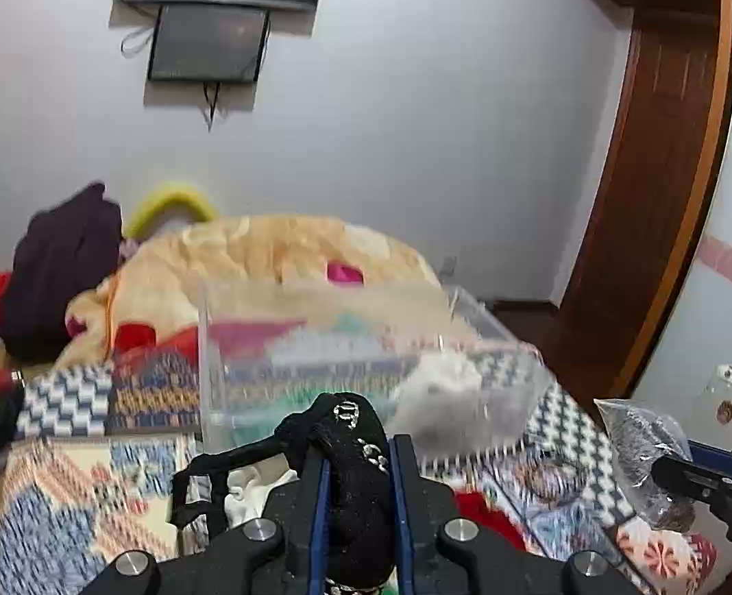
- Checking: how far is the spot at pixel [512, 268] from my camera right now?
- The scene depth at the spot at pixel [512, 268] is 2.282 meters.
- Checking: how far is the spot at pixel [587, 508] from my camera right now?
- The scene depth at the spot at pixel [587, 508] is 0.278 meters.
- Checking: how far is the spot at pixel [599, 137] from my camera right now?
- The scene depth at the spot at pixel [599, 137] is 2.070 meters.
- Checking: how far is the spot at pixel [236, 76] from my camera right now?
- The scene depth at the spot at pixel [236, 76] is 1.301 meters.
